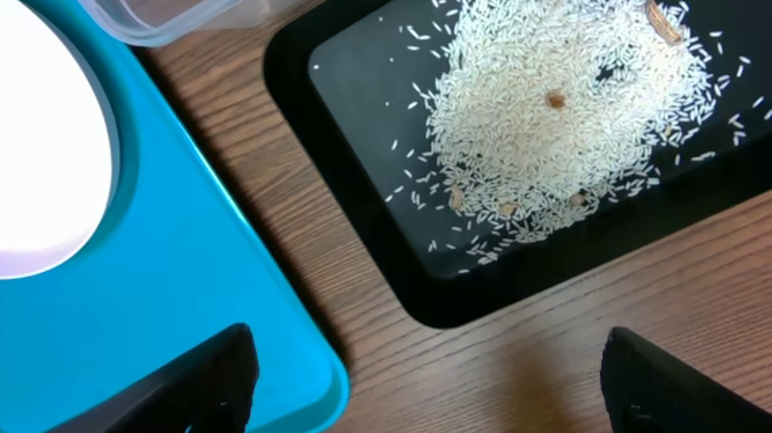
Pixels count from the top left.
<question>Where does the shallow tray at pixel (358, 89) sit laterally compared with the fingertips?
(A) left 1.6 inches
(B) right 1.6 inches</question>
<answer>A</answer>
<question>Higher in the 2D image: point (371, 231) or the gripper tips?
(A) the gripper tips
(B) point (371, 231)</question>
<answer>B</answer>
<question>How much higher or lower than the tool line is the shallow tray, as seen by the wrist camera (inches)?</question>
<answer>Up 0.7 inches</answer>
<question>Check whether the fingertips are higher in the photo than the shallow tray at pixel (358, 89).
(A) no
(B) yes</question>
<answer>A</answer>
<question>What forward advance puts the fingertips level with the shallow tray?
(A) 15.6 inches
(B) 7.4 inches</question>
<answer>B</answer>
